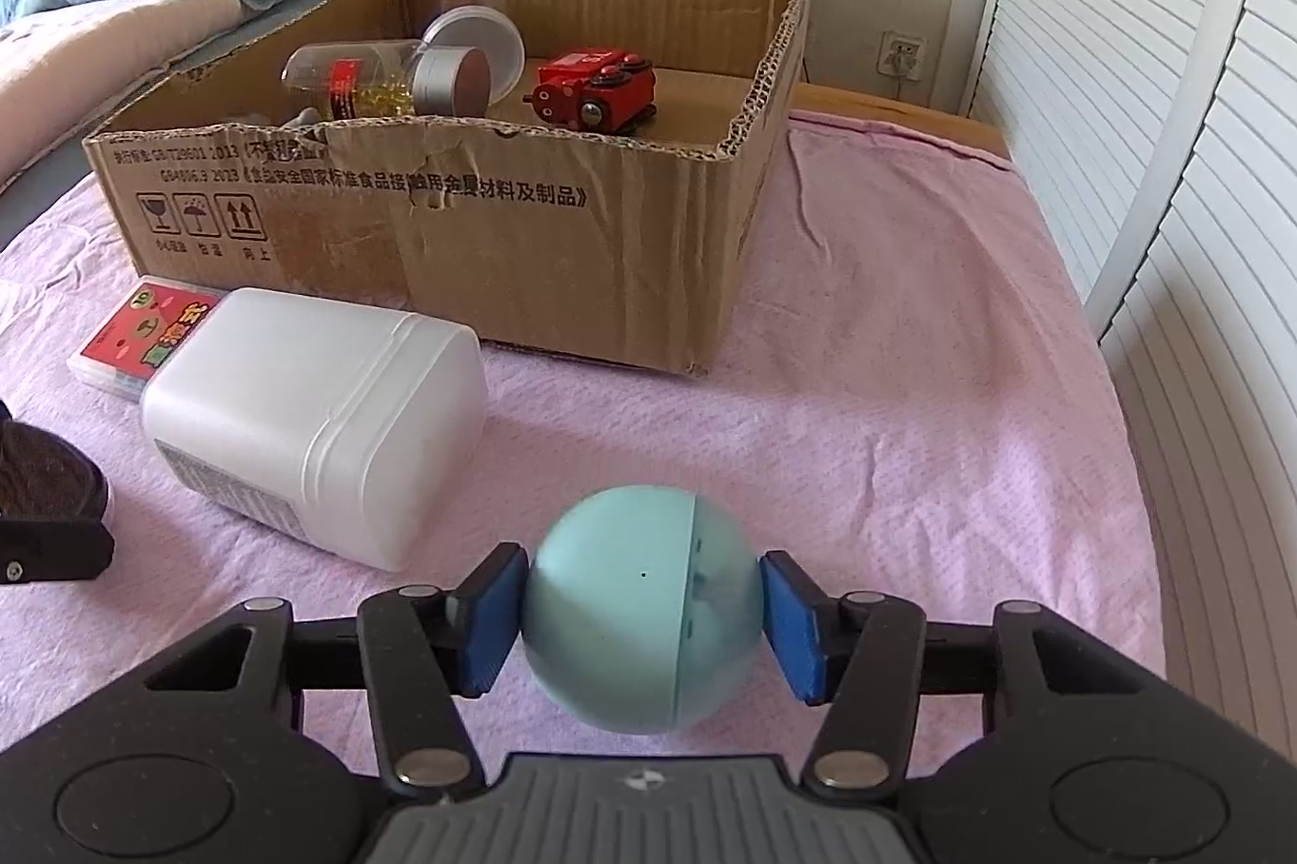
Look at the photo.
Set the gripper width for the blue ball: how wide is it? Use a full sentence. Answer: In reality, the blue ball is 42 millimetres wide.
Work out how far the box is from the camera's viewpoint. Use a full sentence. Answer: The estimated depth of the box from the camera is 185 millimetres.
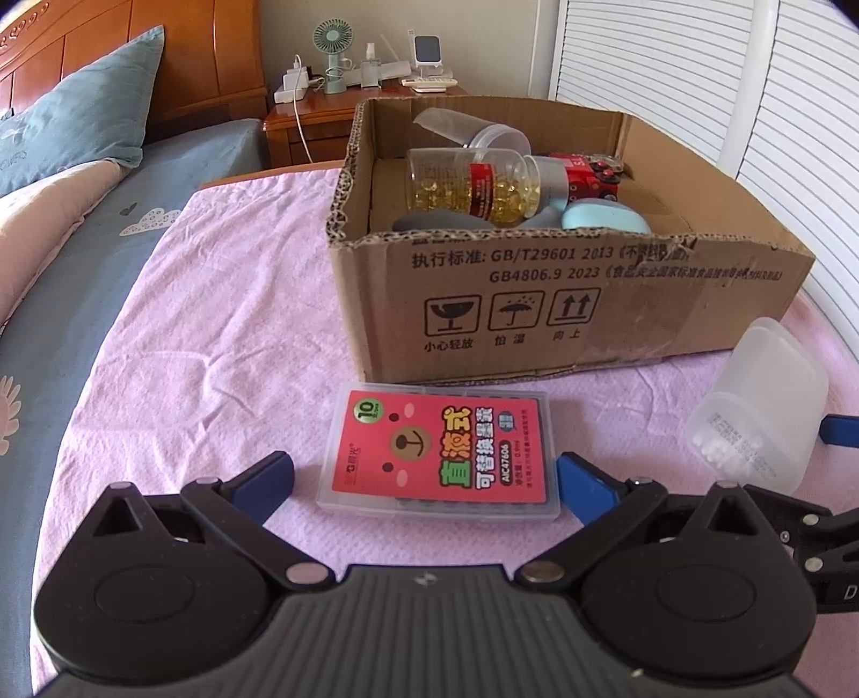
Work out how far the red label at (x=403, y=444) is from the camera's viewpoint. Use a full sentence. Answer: The estimated depth of the red label at (x=403, y=444) from the camera is 146 millimetres.
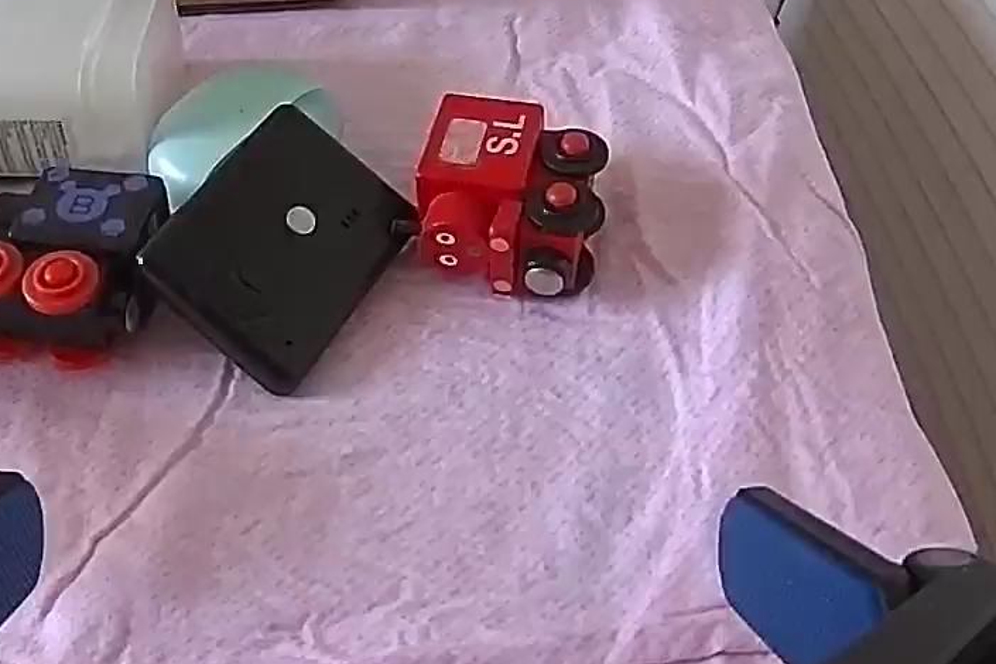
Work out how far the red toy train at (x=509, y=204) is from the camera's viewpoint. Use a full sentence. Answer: The estimated depth of the red toy train at (x=509, y=204) from the camera is 270 millimetres.
